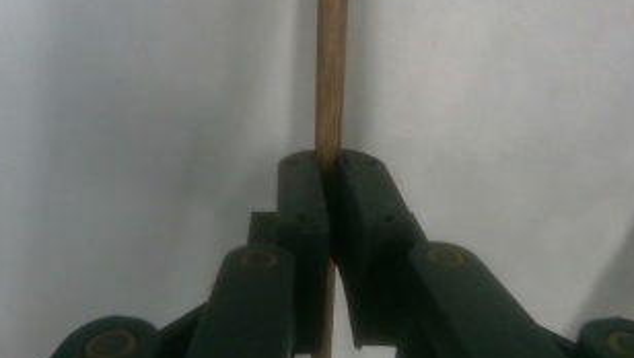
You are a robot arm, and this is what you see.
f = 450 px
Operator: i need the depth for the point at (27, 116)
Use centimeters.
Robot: ~11.4 centimeters
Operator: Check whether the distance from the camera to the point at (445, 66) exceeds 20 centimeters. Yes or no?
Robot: No
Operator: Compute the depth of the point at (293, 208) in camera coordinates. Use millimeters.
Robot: ~78 millimeters
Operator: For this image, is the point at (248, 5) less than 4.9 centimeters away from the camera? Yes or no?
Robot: No
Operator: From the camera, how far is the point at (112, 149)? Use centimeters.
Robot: ~11.8 centimeters
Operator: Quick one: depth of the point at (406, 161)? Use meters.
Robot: ~0.121 meters
